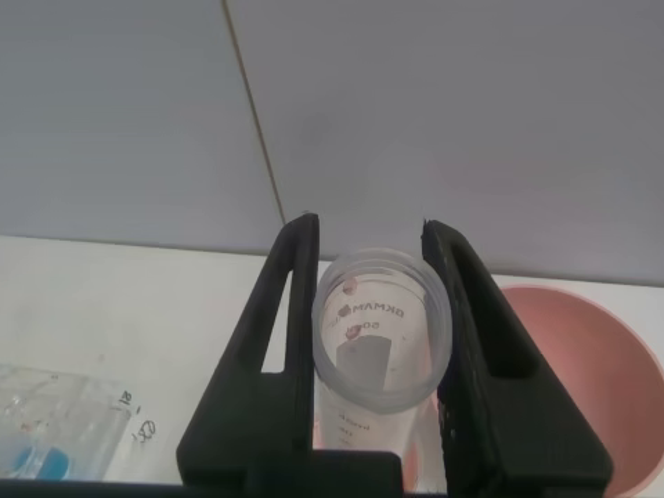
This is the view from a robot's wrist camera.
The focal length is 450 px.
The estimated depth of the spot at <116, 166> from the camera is 41.9 centimeters.
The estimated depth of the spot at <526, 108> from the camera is 30.2 centimeters.
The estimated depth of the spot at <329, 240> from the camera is 44.7 centimeters.
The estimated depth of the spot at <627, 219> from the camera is 36.0 centimeters.
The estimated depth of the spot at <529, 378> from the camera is 7.6 centimeters.
